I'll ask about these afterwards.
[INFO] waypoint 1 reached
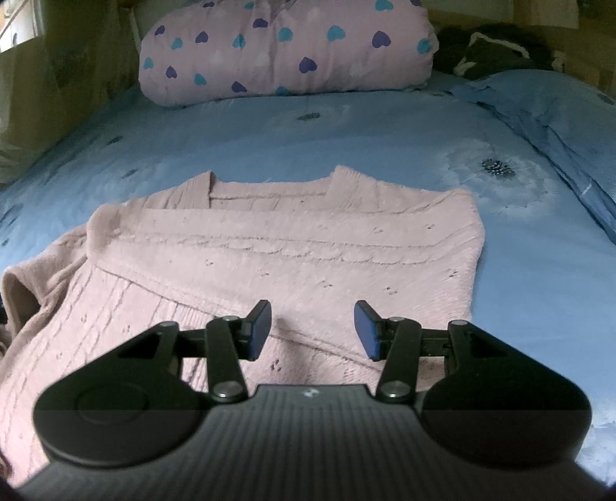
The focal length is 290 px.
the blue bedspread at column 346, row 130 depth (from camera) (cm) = 44.9
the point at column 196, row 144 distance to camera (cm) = 49.1
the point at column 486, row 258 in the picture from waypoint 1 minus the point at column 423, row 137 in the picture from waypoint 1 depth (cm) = -18.7
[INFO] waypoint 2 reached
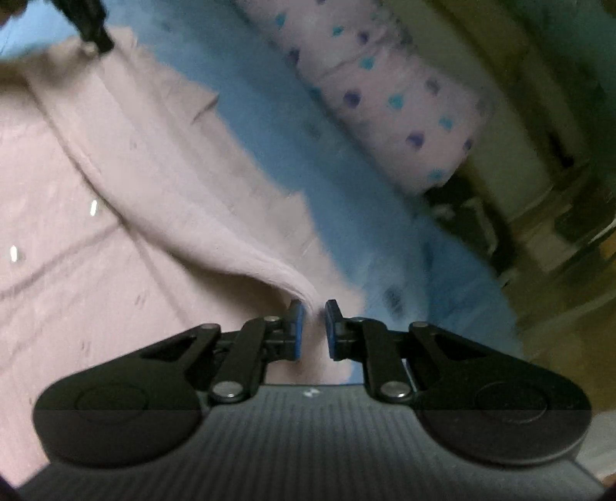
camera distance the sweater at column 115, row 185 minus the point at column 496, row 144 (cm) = -90.6
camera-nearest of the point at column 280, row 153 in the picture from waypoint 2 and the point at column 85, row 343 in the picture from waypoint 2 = point at column 85, row 343 in the picture from waypoint 2
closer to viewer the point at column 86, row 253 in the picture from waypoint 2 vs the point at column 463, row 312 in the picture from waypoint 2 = point at column 86, row 253 in the picture from waypoint 2
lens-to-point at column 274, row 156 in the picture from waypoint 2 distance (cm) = 37.6
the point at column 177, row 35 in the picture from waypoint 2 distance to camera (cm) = 35.3
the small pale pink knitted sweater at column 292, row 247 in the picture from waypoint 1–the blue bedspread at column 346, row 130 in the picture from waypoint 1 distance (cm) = 28.3
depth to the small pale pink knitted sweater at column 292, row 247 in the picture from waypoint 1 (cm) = 24.8
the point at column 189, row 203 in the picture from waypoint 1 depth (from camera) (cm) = 32.4
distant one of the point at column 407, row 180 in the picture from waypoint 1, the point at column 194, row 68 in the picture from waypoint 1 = point at column 194, row 68 in the picture from waypoint 1
